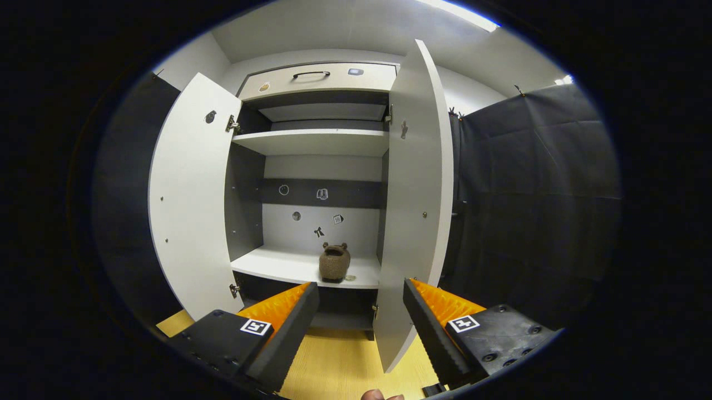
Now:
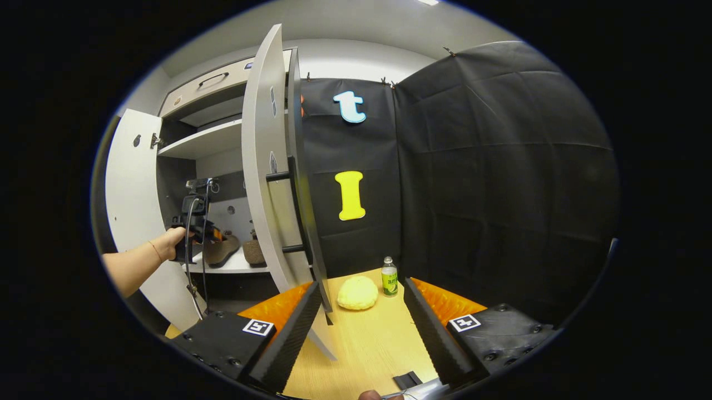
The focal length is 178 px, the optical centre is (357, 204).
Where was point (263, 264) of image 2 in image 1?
[339, 281]
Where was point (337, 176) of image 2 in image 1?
hidden
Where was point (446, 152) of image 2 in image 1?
[506, 194]
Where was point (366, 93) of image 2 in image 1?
hidden
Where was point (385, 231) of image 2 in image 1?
hidden
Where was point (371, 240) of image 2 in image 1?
hidden
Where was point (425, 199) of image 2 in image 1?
[477, 235]
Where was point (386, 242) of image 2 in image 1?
hidden
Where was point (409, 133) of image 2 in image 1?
[473, 169]
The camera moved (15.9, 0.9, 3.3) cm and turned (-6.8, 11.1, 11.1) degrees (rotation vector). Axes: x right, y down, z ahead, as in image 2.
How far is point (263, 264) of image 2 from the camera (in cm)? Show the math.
In image 1: (339, 281)
Lens distortion: too large to triangulate
Depth: about 44.0 cm
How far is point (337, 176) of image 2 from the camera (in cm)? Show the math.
In image 1: hidden, so can't triangulate
Depth: about 103.3 cm
